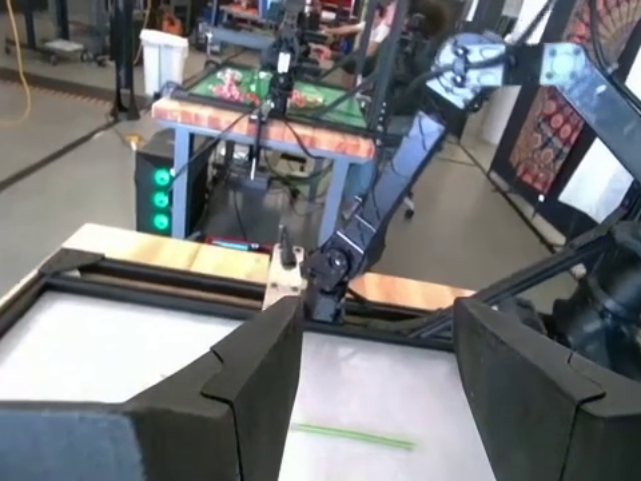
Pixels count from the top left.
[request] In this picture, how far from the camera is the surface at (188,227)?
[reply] 179.9 cm.
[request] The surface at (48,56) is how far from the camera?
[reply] 528.2 cm.
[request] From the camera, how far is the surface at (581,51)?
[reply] 36.5 cm.
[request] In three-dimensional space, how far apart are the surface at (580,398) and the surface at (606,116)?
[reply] 40.3 cm.
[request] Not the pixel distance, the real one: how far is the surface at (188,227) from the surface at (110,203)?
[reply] 109.4 cm.
